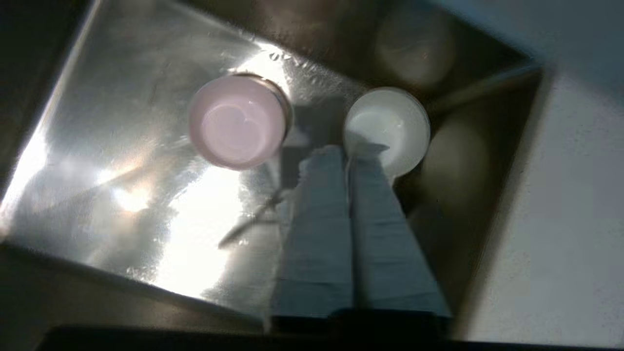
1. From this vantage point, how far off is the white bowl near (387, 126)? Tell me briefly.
43.5 cm, roughly.
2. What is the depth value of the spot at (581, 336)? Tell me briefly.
Looks like 27.1 cm.
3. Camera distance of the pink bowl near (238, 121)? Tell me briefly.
The camera is 41.5 cm from the pink bowl near (238, 121).
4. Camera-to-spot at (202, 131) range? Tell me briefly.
Depth: 40.2 cm.
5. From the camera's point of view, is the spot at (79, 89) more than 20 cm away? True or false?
True.
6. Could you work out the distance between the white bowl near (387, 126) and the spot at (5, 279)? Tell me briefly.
It's about 47.2 cm.
